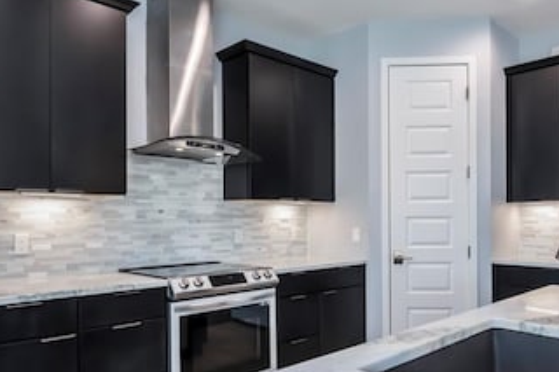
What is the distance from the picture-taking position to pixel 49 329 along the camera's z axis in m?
2.09

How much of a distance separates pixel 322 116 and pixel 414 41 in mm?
898

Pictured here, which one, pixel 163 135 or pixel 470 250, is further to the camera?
pixel 470 250

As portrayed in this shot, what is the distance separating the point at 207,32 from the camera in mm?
3186

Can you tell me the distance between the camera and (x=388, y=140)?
3878mm

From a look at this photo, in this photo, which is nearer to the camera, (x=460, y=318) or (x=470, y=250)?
(x=460, y=318)

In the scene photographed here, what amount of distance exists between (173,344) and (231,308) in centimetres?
40

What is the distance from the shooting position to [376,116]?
3903 mm

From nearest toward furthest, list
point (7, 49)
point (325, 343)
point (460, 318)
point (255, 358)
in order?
1. point (460, 318)
2. point (7, 49)
3. point (255, 358)
4. point (325, 343)

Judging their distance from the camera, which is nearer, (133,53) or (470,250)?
(133,53)

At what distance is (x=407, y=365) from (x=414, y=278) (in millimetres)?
2611

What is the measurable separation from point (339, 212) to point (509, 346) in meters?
2.53

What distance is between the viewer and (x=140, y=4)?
3134mm

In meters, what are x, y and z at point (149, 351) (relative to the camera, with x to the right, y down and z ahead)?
(-0.67, 0.85, 2.43)

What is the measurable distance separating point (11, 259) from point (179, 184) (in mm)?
1166

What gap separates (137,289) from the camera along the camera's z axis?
2412 millimetres

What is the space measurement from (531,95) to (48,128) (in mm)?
3535

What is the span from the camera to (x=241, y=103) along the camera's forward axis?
3.56 metres

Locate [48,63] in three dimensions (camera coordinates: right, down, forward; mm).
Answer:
(-1192, -620, 2513)

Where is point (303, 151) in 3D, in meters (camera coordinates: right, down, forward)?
(0.17, -0.26, 3.87)

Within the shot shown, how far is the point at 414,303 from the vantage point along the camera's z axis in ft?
12.3

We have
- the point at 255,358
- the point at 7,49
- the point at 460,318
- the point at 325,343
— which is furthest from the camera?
the point at 325,343

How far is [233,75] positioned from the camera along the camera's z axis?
365 centimetres
